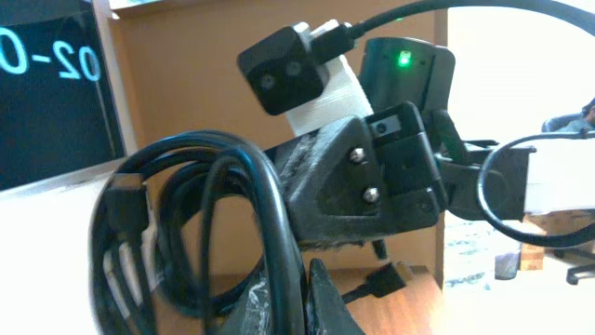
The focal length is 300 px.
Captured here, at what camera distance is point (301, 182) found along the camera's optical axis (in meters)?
0.12

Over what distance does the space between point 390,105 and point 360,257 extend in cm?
73.5

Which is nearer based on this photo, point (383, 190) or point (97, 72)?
point (383, 190)

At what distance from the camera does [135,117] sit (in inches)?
34.77

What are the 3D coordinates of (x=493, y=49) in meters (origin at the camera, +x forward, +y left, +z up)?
(2.079, -1.357, 0.823)

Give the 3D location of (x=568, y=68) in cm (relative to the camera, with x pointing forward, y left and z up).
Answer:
(204.1, -184.6, 68.1)

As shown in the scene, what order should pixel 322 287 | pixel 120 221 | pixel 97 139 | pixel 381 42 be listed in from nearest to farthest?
pixel 322 287 < pixel 120 221 < pixel 381 42 < pixel 97 139

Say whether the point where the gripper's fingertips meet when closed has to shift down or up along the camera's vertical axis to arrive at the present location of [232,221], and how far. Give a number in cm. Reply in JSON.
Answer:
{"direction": "down", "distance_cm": 12.5}

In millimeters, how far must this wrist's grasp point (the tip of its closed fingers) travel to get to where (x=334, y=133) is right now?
76

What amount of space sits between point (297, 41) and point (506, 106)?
8.283ft

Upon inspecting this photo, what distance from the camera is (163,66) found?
83.1 cm

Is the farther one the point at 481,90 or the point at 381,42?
the point at 481,90

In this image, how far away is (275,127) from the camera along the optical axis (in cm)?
82.3

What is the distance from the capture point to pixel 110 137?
85.9 centimetres

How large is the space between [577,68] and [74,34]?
9.184 feet

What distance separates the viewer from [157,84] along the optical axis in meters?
0.85

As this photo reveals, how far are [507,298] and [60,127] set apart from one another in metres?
2.37

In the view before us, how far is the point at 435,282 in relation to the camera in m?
0.78

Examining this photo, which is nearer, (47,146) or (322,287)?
(322,287)

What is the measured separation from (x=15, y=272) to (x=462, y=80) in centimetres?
247.8

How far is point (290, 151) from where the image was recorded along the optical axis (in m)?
0.16

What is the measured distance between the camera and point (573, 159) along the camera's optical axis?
0.23 metres

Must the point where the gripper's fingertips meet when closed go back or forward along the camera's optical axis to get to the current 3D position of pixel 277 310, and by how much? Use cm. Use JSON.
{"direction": "back", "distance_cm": 2.5}

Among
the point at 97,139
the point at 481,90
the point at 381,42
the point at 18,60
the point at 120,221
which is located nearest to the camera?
the point at 120,221

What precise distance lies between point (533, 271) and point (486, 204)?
250.2cm

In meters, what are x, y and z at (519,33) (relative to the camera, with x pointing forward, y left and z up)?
(2.030, -1.503, 0.918)

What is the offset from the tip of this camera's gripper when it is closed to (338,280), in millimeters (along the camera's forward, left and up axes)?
(744, -114, -279)
